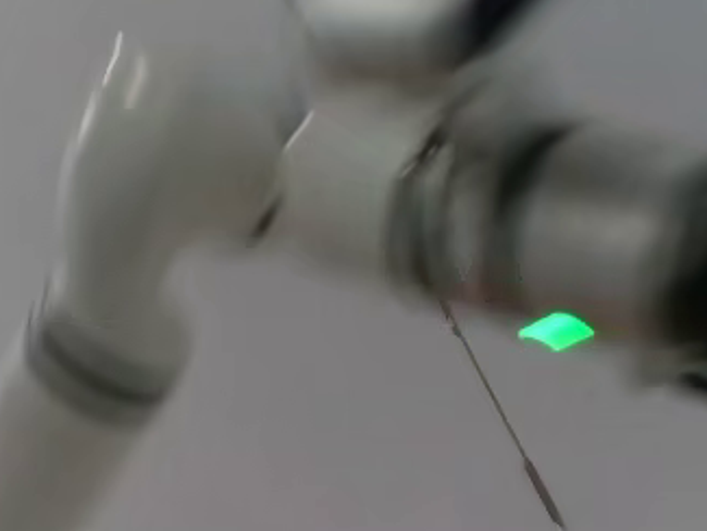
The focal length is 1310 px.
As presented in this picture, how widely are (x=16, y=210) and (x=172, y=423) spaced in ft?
0.560

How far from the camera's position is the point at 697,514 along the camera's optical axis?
0.868 meters

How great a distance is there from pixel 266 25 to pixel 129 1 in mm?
90

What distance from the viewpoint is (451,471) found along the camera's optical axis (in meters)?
0.861

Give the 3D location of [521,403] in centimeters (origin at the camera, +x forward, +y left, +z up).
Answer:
(86.3, -10.9, -9.0)

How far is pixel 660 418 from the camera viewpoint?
2.845 ft

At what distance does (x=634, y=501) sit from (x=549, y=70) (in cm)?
28.6

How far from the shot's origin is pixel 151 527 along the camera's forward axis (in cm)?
85.2

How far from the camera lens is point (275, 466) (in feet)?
2.807

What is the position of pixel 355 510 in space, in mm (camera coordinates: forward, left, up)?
(858, -1, -158)

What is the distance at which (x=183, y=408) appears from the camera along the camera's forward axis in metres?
0.852

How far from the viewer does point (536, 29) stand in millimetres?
864

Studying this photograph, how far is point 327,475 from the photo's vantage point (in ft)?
2.812

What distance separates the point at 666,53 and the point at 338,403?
316mm

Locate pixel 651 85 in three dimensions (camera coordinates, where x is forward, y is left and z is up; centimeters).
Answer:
(86.9, -19.6, 11.8)

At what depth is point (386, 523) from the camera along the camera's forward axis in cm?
85.9
